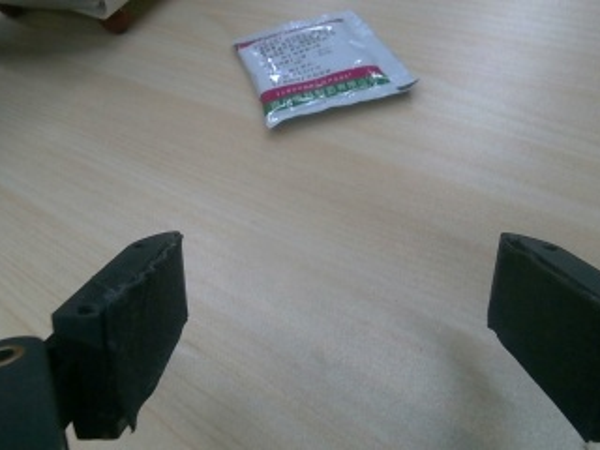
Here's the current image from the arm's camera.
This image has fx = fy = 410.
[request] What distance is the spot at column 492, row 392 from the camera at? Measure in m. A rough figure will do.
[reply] 0.11 m or so.
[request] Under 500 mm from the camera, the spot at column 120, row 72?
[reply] Yep
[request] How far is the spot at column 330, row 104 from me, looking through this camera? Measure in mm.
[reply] Approximately 174 mm.
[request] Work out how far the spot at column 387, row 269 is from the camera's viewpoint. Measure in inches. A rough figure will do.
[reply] Depth: 5 in.
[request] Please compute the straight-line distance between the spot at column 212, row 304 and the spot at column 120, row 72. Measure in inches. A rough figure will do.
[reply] Roughly 6 in in a straight line.
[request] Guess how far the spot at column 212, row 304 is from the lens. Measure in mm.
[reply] Depth: 131 mm.
